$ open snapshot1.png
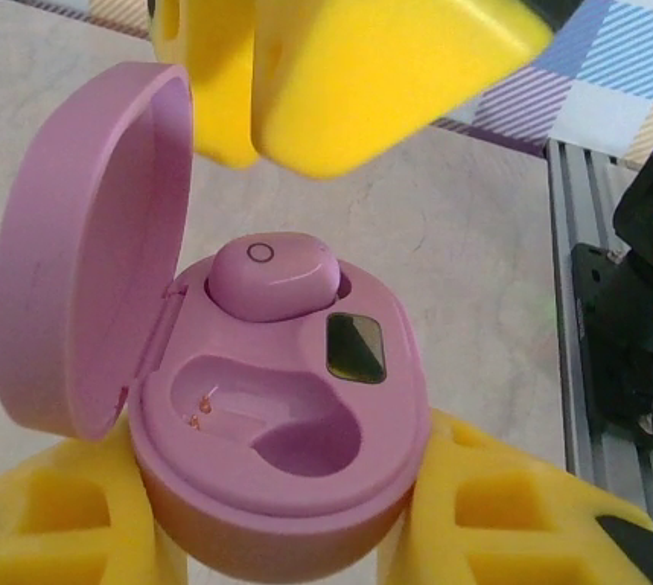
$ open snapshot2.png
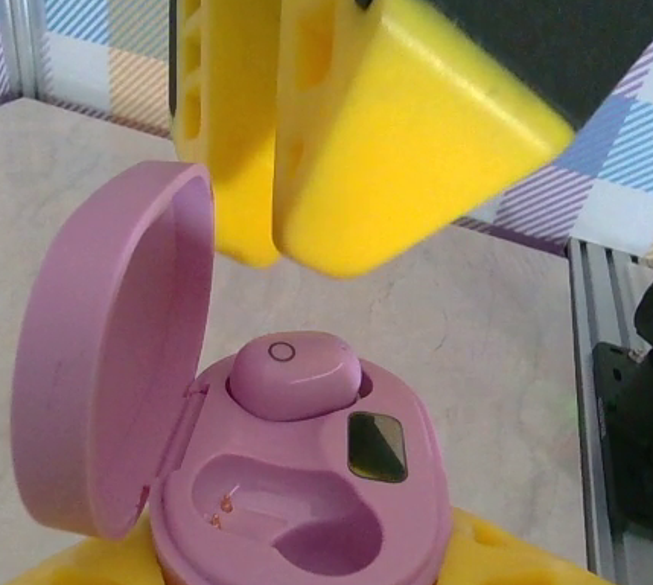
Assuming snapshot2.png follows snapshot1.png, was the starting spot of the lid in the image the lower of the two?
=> No
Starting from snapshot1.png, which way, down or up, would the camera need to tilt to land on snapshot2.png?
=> Up
